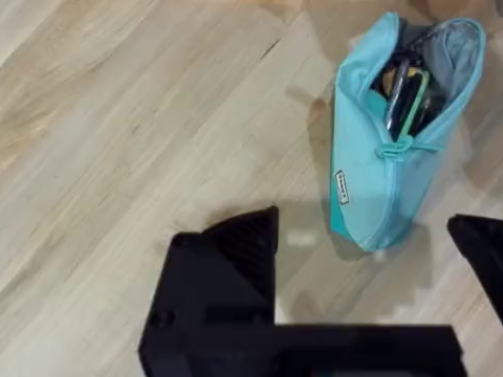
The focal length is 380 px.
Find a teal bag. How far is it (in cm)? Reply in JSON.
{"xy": [383, 167], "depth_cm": 32.7}
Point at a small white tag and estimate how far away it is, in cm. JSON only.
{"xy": [343, 197], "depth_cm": 36.9}
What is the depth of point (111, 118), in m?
0.431
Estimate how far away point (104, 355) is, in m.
0.398
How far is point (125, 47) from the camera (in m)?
0.442
